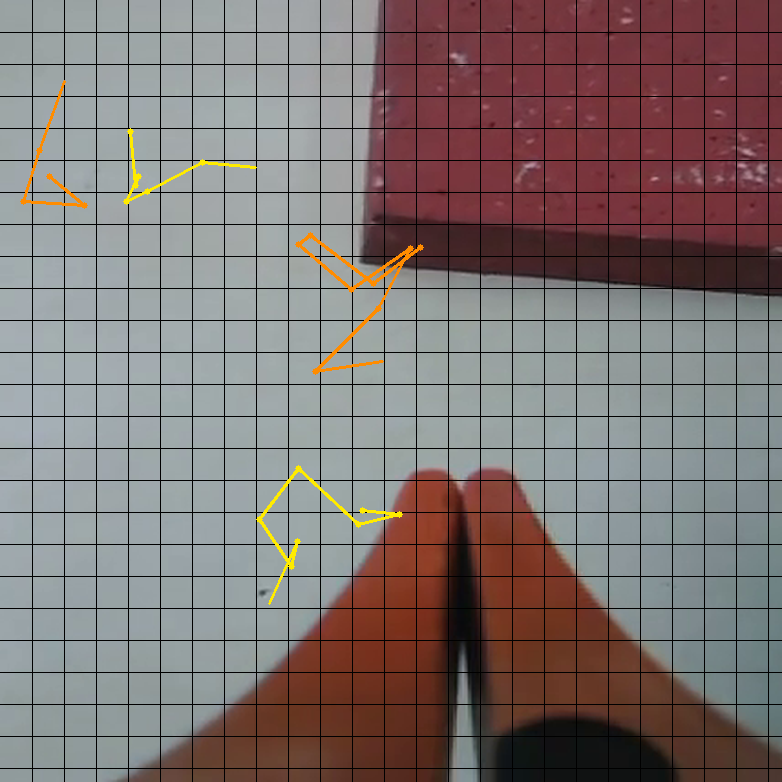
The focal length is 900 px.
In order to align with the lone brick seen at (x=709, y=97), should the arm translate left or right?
right
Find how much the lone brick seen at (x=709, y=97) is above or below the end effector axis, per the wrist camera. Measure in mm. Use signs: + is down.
-33
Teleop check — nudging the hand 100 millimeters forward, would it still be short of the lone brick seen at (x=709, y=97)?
yes
